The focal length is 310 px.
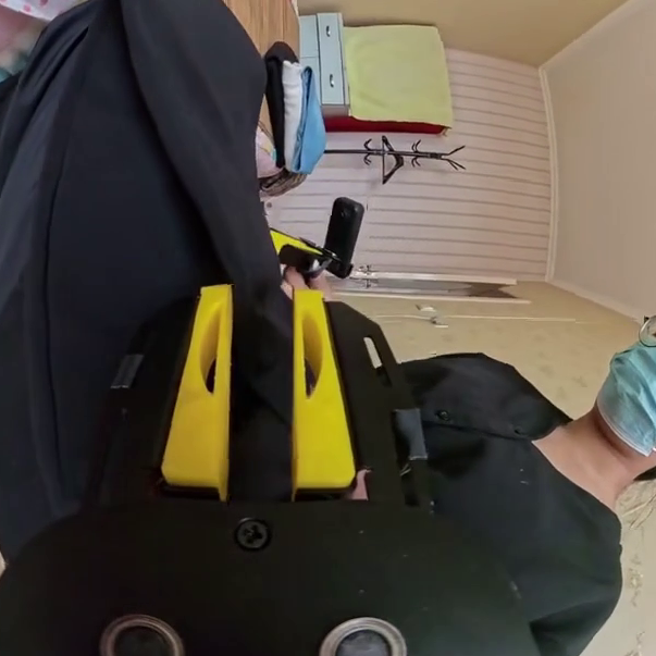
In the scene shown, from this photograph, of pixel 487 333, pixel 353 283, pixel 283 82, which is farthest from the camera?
pixel 353 283

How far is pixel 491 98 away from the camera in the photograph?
7.179ft

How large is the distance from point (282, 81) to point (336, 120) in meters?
1.84

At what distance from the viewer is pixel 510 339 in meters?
1.32

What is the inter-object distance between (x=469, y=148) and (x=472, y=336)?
2.04m

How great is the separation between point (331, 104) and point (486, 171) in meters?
1.57

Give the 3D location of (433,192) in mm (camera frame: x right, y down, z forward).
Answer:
(995, -1188, 2542)

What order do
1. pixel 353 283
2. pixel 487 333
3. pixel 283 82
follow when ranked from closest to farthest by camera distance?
pixel 283 82 → pixel 487 333 → pixel 353 283

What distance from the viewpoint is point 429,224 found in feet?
8.71

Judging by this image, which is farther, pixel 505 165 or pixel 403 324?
pixel 505 165

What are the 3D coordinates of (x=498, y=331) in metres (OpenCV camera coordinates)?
(0.857, 0.031, 1.431)

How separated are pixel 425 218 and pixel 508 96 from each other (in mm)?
1556

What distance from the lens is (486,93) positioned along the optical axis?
216.9 cm

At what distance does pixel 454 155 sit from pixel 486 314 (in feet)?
5.38

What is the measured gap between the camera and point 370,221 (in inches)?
103.92

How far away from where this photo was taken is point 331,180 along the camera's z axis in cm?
252.3

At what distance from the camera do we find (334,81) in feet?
6.06

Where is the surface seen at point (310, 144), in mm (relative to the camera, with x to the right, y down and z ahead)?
(-36, -567, 842)

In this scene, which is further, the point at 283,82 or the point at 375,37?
the point at 375,37

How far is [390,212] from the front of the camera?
8.602ft

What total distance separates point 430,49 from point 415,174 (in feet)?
3.69

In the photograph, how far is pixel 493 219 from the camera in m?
2.62
